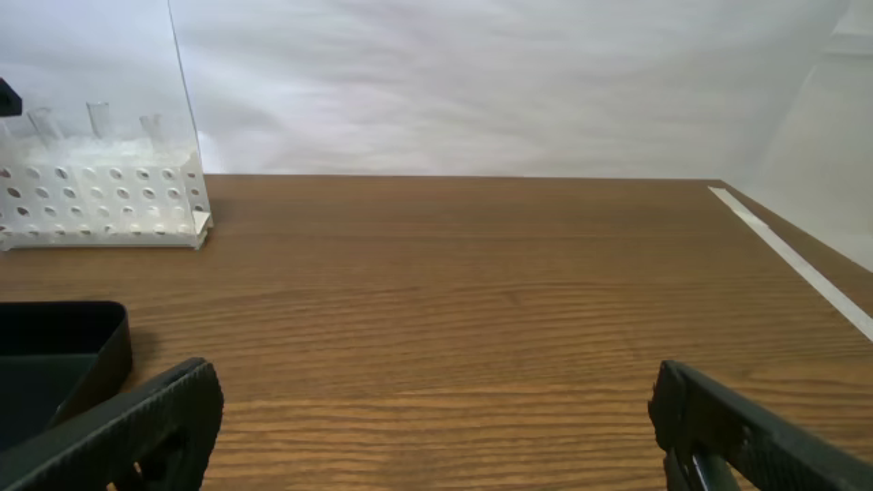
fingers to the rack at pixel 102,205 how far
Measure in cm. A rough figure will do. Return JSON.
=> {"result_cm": 44}
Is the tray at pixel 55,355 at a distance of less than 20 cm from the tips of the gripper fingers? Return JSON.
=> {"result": false}
